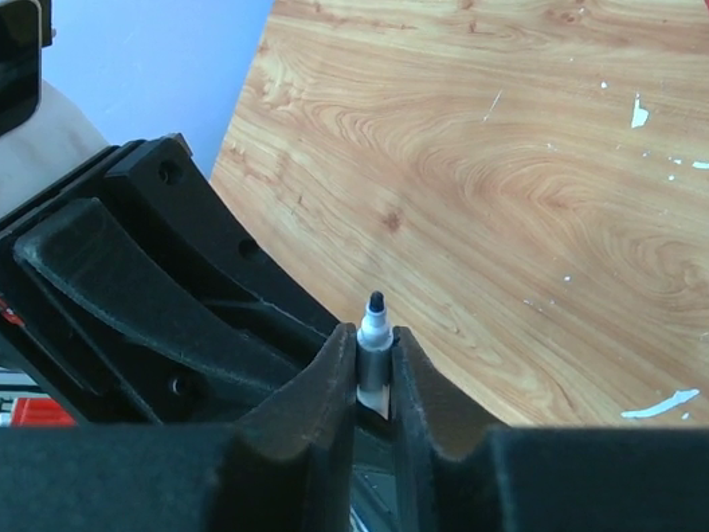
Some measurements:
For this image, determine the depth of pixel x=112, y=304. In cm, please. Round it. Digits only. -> 13
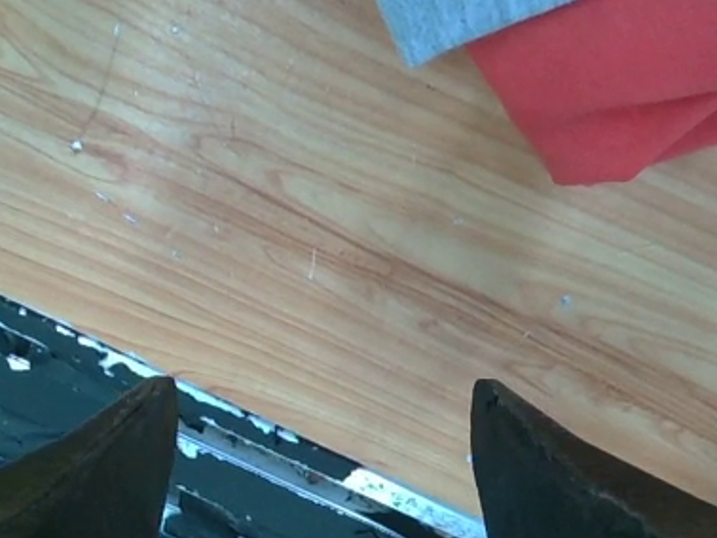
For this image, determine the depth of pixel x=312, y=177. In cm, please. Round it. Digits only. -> 21
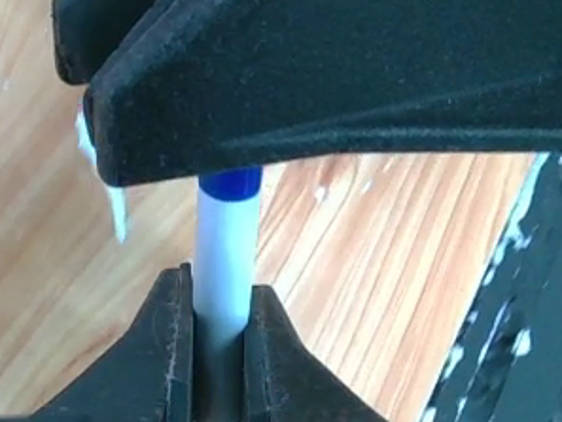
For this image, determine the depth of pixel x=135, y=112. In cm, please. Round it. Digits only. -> 7
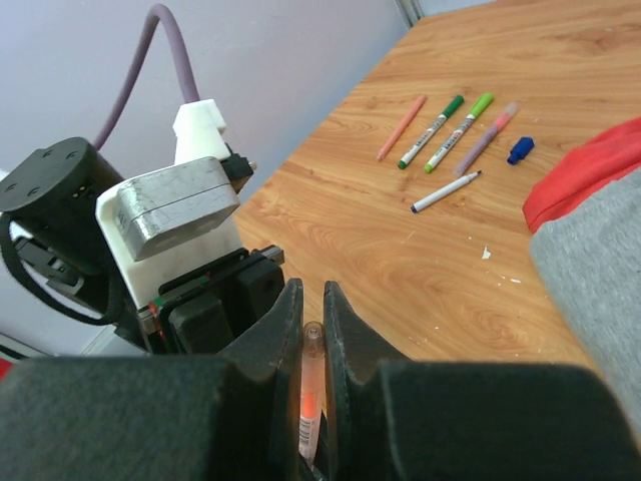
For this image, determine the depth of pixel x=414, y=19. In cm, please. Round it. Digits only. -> 87
